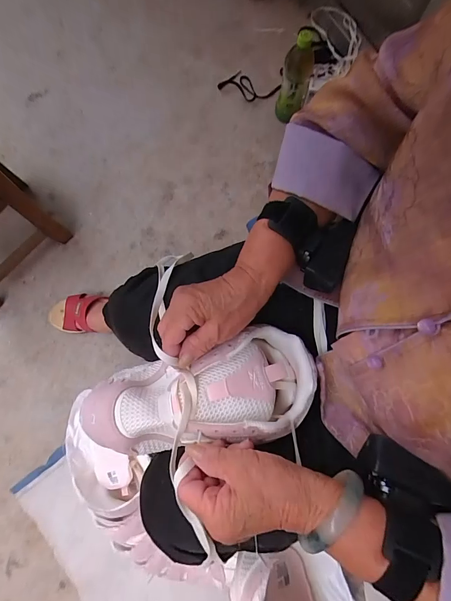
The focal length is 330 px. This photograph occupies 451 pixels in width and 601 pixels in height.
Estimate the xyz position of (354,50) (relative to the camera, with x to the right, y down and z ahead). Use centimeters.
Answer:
(36.8, -71.0, 93.7)

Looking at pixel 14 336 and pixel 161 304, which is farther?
pixel 14 336

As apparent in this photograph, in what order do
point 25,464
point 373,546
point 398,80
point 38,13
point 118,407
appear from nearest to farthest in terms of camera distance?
point 373,546 < point 398,80 < point 118,407 < point 25,464 < point 38,13

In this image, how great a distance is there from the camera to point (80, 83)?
0.870 meters

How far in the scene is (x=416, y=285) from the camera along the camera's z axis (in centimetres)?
22.6

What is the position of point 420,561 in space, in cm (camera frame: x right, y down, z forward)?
(12.7, 17.0, 21.4)

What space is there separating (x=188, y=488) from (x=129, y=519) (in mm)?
341

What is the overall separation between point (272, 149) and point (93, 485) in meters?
0.896

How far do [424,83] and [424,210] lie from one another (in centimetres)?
9.2

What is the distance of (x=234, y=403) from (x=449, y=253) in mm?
209

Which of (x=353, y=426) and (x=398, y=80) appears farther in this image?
(x=353, y=426)

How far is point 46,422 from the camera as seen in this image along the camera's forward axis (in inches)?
29.24

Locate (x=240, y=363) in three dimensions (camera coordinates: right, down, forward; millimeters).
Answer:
(14, 61, 323)

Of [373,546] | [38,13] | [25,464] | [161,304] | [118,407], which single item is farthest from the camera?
[38,13]

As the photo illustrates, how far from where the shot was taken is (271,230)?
0.298m

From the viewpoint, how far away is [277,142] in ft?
3.022

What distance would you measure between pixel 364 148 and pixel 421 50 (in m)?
0.072

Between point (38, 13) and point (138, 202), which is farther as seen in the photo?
point (38, 13)

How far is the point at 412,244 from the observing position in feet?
0.764

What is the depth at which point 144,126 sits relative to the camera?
0.944 m

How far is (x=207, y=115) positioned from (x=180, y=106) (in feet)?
0.285

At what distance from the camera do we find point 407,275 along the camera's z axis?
234 mm

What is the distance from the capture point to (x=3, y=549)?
2.234 ft
